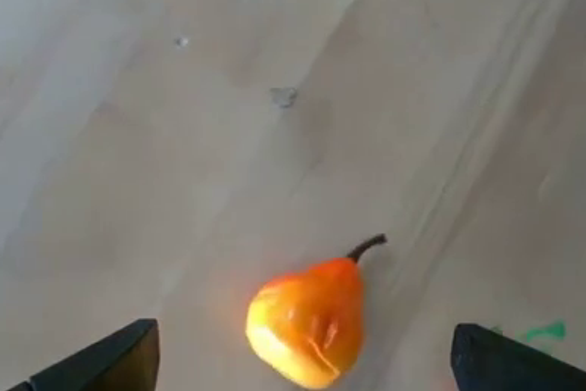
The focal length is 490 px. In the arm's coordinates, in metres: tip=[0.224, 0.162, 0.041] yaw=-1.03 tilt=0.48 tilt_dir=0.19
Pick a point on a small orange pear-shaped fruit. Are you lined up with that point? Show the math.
Small orange pear-shaped fruit: at (309, 325)
Where the gripper would land: (297, 350)
Error right in the image ≈ 0.002 m
Error up in the image ≈ 0.006 m
Image right, in the arm's axes = (cos(yaw), sin(yaw)) = (cos(-1.03), sin(-1.03)) = (0.515, -0.857)
Image up, in the arm's axes = (-sin(yaw), cos(yaw)) = (0.857, 0.515)
Move = error right × image right + error up × image up = 0.002 × (0.515, -0.857) + 0.006 × (0.857, 0.515) = (0.006, 0.001) m
Target = tip + move = (0.224, 0.162) + (0.006, 0.001) = (0.230, 0.163) m
Distance to move = √(0.006² + 0.001²) = 0.006 m
Lined up (within 0.02 m)? 0.006 < 0.02, so yes
